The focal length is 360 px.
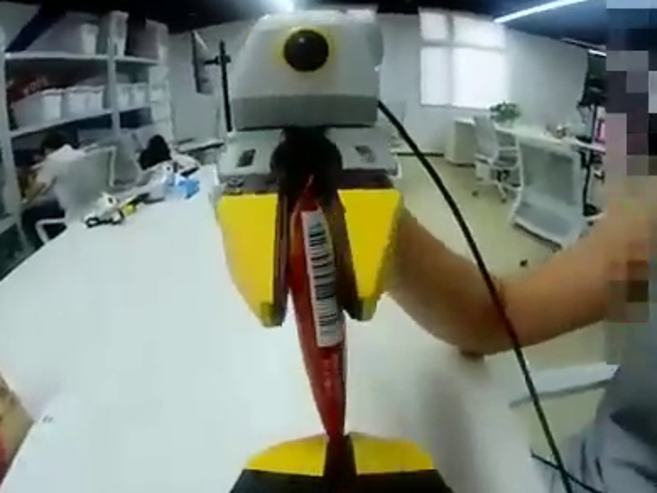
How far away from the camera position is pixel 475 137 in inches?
160.78

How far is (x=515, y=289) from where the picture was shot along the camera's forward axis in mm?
343

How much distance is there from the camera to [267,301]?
8.9 cm

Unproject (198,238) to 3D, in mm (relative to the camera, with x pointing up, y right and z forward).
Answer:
(22, -326, 852)

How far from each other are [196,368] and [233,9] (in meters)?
5.099

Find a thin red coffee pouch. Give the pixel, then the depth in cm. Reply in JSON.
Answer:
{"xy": [318, 304], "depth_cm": 9.8}

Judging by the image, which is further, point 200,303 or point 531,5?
point 531,5

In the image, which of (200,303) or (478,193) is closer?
(200,303)

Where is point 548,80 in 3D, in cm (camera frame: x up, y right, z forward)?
(255.6, 319.3, 414.0)

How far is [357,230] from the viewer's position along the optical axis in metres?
0.105

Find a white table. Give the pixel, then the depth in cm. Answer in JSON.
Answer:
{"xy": [161, 385], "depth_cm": 41.0}

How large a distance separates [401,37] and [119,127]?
3.704m

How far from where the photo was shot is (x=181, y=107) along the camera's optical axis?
4.265 metres

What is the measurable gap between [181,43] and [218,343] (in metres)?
4.951

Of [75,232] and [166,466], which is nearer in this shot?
[166,466]

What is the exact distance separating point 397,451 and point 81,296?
772mm

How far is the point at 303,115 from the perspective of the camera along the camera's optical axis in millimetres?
175

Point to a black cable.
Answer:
(504,318)

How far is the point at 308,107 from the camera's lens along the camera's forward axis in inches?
6.74

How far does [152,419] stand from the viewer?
1.172 feet
